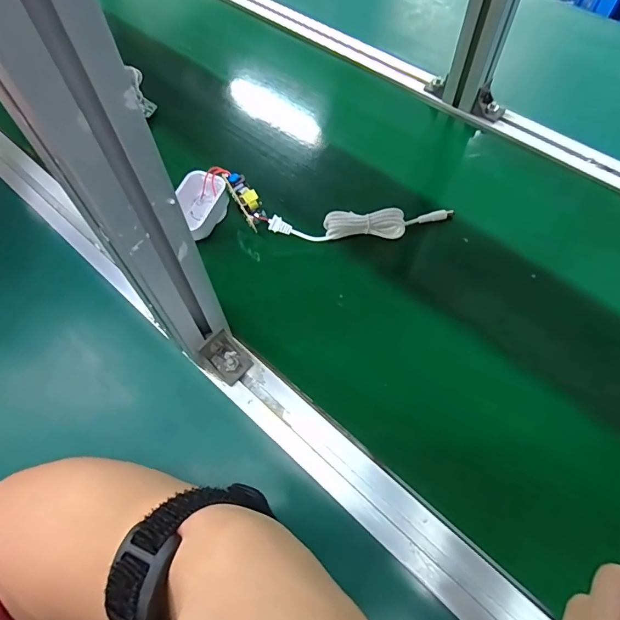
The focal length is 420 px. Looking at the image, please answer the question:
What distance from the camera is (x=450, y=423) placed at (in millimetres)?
405

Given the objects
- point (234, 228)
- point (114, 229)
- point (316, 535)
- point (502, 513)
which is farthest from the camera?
point (234, 228)

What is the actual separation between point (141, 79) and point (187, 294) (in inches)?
17.22

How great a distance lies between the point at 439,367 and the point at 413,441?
0.250ft

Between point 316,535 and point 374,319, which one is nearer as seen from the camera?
point 316,535

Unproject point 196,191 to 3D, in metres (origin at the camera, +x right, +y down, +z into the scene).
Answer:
(-0.121, -0.126, 0.449)

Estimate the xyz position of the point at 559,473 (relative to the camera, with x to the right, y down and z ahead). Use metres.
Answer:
(0.210, 0.137, 0.355)

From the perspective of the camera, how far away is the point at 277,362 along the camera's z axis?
1.269ft

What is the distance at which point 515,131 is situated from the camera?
0.519 meters

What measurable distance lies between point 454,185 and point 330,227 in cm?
25.9

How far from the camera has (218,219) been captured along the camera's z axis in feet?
1.457

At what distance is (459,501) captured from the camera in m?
0.382

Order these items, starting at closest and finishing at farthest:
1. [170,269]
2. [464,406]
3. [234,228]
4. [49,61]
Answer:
[49,61] → [170,269] → [464,406] → [234,228]

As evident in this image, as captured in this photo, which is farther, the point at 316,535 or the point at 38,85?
the point at 316,535

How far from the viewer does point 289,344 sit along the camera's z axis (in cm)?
38.9

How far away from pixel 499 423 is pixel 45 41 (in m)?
0.413

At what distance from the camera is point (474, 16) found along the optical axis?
0.453 metres

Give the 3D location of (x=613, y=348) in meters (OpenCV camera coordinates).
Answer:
(0.322, 0.041, 0.449)

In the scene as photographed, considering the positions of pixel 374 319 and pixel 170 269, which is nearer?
pixel 170 269

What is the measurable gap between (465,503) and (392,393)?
0.115 metres

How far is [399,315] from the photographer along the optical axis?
1.378ft

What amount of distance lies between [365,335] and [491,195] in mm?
340

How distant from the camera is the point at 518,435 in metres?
0.382
